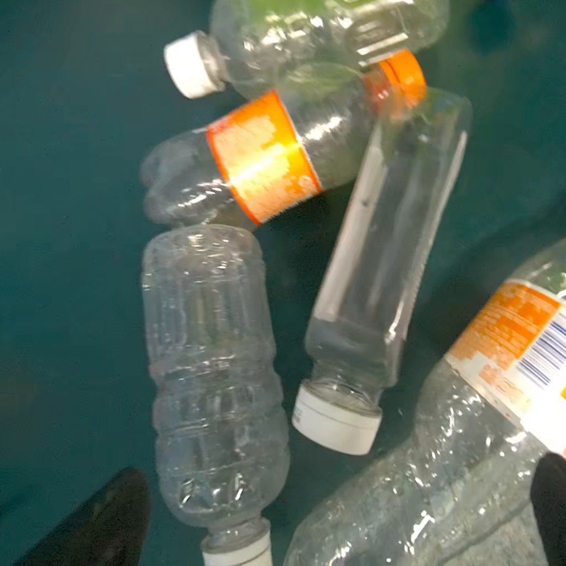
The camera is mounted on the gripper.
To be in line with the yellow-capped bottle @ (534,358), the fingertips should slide 8 cm right.
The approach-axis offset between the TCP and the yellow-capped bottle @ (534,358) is 5 cm.
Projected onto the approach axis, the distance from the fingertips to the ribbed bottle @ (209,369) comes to 7 cm.
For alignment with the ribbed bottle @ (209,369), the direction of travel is left.
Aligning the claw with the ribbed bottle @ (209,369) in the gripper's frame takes 5 cm left and 3 cm down.
